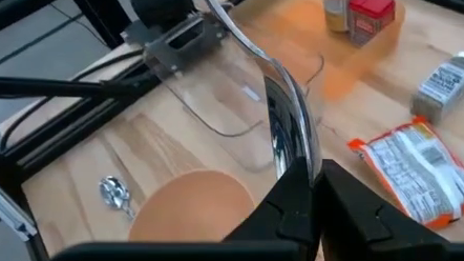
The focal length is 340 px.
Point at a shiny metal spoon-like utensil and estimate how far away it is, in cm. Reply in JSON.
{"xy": [116, 195], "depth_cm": 49.2}
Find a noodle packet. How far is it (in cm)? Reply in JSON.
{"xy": [437, 193], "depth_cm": 37.5}
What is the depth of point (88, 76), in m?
0.696
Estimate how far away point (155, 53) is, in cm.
60.6
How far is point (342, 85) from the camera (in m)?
0.530
